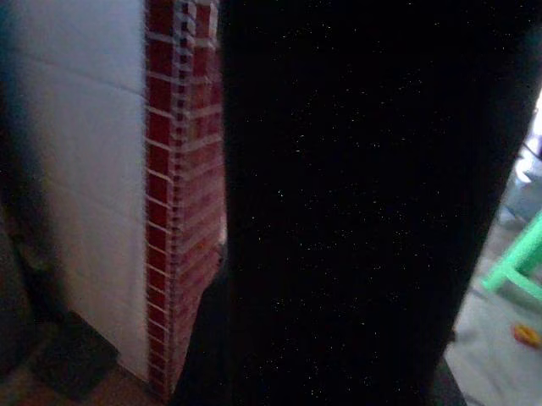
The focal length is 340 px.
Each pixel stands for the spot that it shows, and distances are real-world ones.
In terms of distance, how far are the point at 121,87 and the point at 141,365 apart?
644 millimetres

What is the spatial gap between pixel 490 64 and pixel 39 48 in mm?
641

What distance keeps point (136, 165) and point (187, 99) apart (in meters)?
0.132

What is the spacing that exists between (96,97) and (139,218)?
0.643 feet

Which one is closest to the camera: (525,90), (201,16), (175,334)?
(525,90)

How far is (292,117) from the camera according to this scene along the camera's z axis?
0.060 m

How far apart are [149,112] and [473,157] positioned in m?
0.462

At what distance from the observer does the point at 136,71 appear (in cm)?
44.2

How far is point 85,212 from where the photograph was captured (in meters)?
0.647

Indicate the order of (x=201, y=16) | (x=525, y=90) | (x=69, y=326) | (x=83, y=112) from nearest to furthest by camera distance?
(x=525, y=90), (x=201, y=16), (x=83, y=112), (x=69, y=326)

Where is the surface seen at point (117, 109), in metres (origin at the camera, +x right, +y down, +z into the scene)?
(-0.221, -0.130, 0.488)

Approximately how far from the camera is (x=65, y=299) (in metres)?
0.864

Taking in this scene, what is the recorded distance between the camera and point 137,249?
60.9 centimetres

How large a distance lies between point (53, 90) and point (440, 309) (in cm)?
64.3

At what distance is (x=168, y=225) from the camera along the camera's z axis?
54.3 cm

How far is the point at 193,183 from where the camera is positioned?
561 millimetres

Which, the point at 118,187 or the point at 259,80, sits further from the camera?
the point at 118,187

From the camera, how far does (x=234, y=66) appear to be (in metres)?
0.061

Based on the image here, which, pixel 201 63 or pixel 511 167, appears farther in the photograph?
pixel 201 63

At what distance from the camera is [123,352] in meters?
0.825

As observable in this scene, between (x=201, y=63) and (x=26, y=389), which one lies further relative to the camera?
(x=26, y=389)

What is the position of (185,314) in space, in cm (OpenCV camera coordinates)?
(-17.9, 23.3, 70.6)

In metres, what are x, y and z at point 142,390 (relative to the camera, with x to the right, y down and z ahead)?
(-0.308, 0.451, 0.817)
